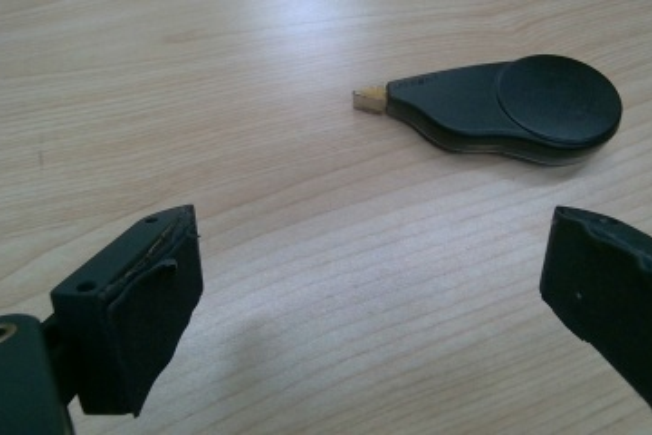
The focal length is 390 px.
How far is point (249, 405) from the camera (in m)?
0.117
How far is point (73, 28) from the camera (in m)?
0.195
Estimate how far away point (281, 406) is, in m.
0.117
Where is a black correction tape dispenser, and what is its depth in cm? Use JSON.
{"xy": [533, 107], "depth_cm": 15.1}
